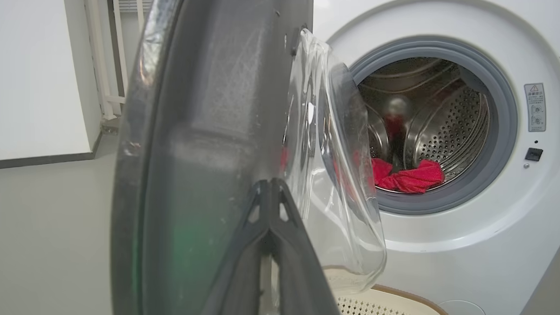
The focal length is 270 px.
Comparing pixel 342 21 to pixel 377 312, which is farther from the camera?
pixel 377 312

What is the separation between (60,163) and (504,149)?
161.7cm

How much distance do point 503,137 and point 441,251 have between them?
0.236 metres

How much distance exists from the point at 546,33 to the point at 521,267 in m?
0.393

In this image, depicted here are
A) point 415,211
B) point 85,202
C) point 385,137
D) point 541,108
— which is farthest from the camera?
point 85,202

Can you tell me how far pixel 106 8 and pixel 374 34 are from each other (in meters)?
1.461

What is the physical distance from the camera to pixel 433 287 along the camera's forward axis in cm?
54.0

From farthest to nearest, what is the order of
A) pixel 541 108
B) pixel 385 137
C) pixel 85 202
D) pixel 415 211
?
pixel 85 202 → pixel 385 137 → pixel 415 211 → pixel 541 108

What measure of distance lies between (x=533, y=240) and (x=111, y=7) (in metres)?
1.769

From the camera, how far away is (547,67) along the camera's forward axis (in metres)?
0.360

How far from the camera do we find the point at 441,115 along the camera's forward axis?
0.673 metres

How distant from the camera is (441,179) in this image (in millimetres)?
523

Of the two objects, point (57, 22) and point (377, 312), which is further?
point (57, 22)

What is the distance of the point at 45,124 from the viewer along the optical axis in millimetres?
1122

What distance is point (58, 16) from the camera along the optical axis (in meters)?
0.969

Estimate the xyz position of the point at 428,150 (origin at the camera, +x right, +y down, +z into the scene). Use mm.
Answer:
(399, -19, 712)

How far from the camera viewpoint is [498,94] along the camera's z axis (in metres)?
0.391

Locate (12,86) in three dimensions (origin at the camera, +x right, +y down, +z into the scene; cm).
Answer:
(-111.7, -29.4, 101.8)

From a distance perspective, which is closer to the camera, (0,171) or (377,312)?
(377,312)

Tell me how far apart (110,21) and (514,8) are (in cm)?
161.3

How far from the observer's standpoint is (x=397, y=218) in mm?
529

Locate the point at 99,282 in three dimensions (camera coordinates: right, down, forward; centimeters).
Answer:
(-45.2, 31.4, 66.0)

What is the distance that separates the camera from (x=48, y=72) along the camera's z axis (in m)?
1.042
